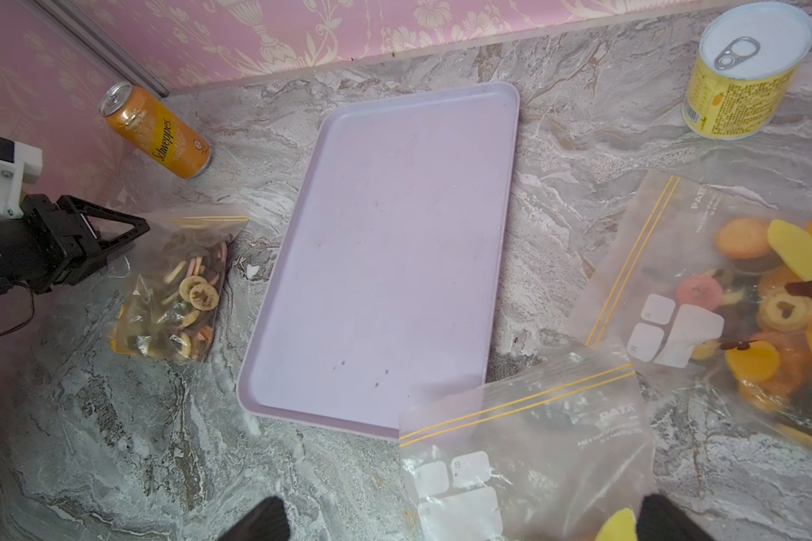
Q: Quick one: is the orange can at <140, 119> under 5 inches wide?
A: yes
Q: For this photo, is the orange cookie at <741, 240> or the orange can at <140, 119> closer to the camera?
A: the orange cookie
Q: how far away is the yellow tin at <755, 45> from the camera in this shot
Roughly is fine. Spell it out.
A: eleven inches
